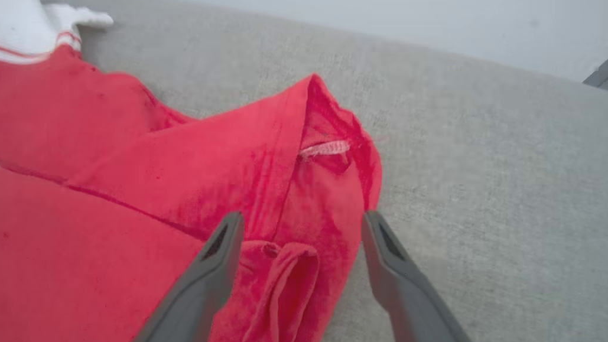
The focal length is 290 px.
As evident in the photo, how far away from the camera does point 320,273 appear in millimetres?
146

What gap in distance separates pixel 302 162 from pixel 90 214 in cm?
11.8

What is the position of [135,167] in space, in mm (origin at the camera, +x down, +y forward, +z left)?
(-2, 160, 95)

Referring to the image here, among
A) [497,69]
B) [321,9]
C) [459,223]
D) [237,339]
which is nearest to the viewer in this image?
[237,339]

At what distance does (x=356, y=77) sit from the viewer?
0.754 ft

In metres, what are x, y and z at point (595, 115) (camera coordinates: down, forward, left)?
(-0.043, 0.224, -0.228)

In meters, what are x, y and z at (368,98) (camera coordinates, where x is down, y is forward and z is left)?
(-0.054, 0.219, -0.048)

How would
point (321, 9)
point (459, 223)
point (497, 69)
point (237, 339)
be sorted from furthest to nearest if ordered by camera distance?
point (321, 9)
point (497, 69)
point (459, 223)
point (237, 339)

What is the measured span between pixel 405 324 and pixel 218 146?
13.2 cm

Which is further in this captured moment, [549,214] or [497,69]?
[497,69]

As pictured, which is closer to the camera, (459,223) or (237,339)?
(237,339)

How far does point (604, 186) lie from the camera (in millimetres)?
193

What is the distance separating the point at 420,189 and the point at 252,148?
10.7 centimetres

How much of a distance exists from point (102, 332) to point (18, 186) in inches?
3.91

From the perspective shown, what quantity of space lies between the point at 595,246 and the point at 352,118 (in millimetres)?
166

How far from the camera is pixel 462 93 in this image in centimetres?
22.6

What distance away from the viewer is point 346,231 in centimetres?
15.5

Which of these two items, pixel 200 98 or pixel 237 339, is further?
pixel 200 98

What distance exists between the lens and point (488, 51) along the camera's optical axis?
1.302 feet

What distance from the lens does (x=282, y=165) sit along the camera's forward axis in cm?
16.0

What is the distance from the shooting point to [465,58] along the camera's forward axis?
0.247 metres

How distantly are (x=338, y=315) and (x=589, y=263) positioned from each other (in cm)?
15.3

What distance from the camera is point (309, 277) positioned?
13.9cm
